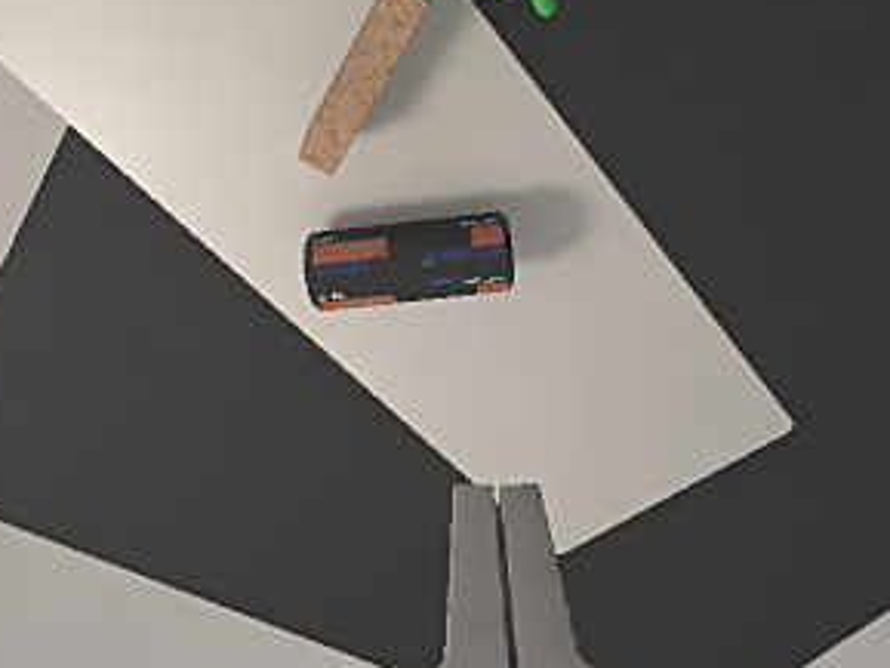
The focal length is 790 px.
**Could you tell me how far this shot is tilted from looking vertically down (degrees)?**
35

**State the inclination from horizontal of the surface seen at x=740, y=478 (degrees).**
0

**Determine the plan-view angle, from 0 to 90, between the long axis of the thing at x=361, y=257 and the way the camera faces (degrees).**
86

